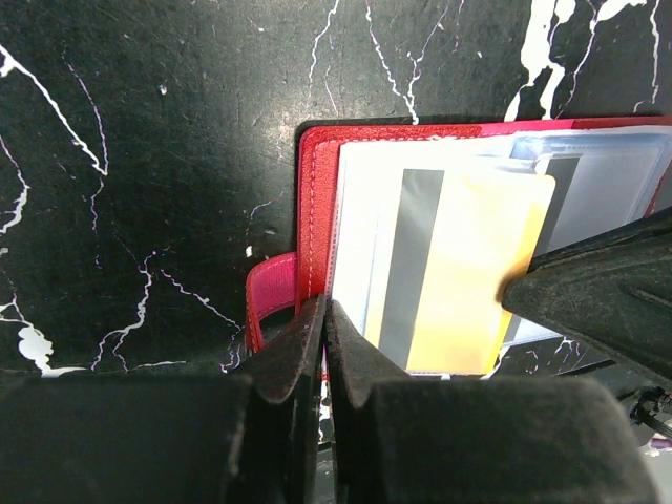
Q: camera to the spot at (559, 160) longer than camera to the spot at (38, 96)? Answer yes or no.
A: Yes.
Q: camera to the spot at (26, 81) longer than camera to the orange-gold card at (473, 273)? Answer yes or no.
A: No.
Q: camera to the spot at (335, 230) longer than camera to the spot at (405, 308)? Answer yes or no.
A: No.
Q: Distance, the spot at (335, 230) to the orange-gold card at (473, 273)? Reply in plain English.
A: roughly 0.052 metres
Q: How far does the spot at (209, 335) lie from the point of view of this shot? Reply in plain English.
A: I'd say 0.144 metres.
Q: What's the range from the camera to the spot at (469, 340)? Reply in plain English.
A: The depth is 0.160 metres.
